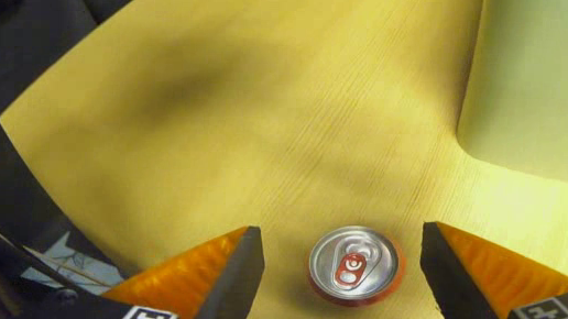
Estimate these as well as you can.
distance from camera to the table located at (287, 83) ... 40.9 centimeters
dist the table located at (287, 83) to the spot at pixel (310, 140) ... 9.6 centimeters
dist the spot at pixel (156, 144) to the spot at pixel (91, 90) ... 19.1 centimeters
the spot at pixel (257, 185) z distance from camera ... 34.7 centimeters
